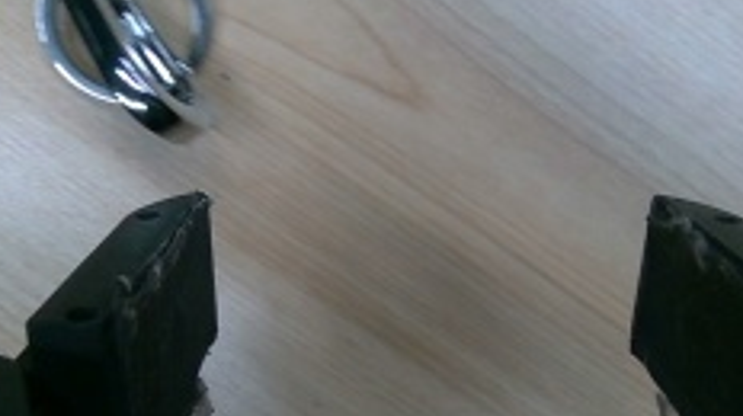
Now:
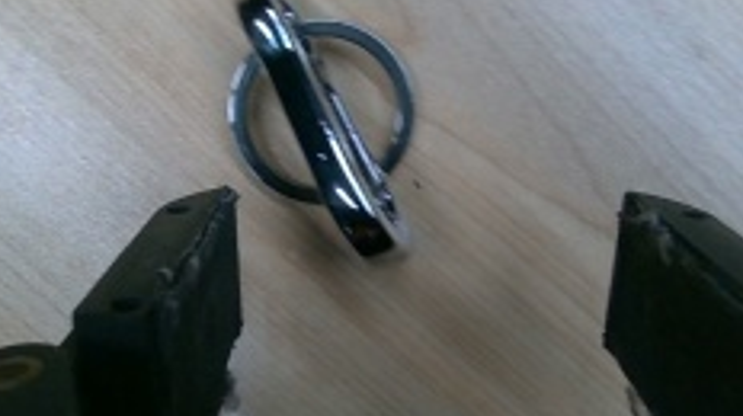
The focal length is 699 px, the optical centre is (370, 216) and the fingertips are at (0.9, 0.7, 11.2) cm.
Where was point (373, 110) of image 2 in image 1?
[173, 13]
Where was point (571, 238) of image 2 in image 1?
[375, 108]
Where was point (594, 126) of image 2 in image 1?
[380, 3]
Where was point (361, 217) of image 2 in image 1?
[150, 101]
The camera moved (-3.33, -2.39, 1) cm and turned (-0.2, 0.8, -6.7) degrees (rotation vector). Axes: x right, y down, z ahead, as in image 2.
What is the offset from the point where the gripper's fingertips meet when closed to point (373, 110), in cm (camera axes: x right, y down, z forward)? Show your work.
In image 1: (173, 13)
Lens distortion: small
Corrected for the turn = (173, 13) rotated by (0.2, -0.8, 6.7) degrees = (188, -13)
Parallax in x = 188 − 373 = -185 px
Pixels from centre = 188 − 370 = -182 px
Depth = (focal length × move right − pixels from centre × move ahead) / parallax = (699 × (-3.33) − (-182) × 1) / (-185) = (-2327.67 − (-182)) / (-185) = -2145.67 / (-185) = 11.6 cm
Right of the camera = (x − centre x) × depth / focal length = (373 − 370) × 11.6 / 699 = 0.0 cm
Down from the camera = (y − centre y) × depth / focal length = (110 − 216) × 11.6 / 699 = -1.8 cm
From the fingertips = (right, down, depth) − fingertips = (0.0, -1.8, 11.6) − (0.9, 0.7, 11.2) = (-0.9, -2.5, 0.4) cm
Between the fingers? no
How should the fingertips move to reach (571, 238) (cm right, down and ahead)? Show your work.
In image 1: (375, 108)
Lens distortion: small
Corrected for the turn = (375, 108) rotated by (0.2, -0.8, 6.7) degrees = (378, 106)
Parallax in x = 378 − 571 = -193 px
Pixels from centre = 378 − 370 = 8 px
Depth = (focal length × move right − pixels from centre × move ahead) / parallax = (699 × (-3.33) − 8 × 1) / (-193) = (-2327.67 − 8) / (-193) = -2335.67 / (-193) = 12.1 cm
Right of the camera = (x − centre x) × depth / focal length = (571 − 370) × 12.1 / 699 = 3.5 cm
Down from the camera = (y − centre y) × depth / focal length = (238 − 216) × 12.1 / 699 = 0.4 cm
From the fingertips = (right, down, depth) − fingertips = (3.5, 0.4, 12.1) − (0.9, 0.7, 11.2) = (2.6, -0.3, 0.9) cm
Between the fingers? maybe
